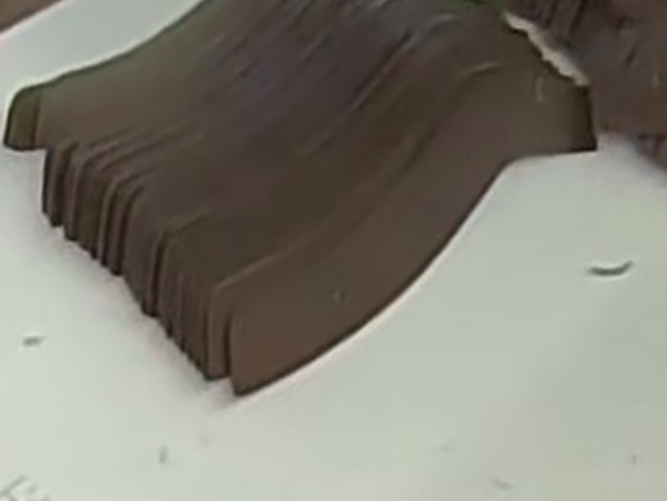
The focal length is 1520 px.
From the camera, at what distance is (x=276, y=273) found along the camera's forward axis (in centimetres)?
45.8

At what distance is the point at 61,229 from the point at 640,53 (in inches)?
8.13

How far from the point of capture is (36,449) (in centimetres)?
43.7

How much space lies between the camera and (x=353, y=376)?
17.84 inches

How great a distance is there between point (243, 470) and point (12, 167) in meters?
0.14

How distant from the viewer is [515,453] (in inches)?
17.24

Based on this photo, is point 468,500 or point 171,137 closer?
point 468,500

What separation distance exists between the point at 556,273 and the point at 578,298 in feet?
0.04

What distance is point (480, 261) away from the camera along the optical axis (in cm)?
48.3

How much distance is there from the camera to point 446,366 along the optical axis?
45.6cm

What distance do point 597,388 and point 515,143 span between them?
0.09 m

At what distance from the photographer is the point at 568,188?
1.660 ft

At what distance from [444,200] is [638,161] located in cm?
7.5

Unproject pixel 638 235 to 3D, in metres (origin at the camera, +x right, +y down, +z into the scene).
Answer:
(0.098, -0.005, 0.492)

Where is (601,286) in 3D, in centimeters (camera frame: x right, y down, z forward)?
(8.4, 1.1, 47.9)

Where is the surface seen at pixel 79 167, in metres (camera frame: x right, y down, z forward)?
(-0.082, -0.027, 0.484)

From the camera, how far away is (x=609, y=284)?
1.576 ft

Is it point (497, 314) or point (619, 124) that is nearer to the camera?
point (497, 314)

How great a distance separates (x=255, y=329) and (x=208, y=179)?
0.05 meters

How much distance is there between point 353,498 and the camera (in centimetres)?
42.9
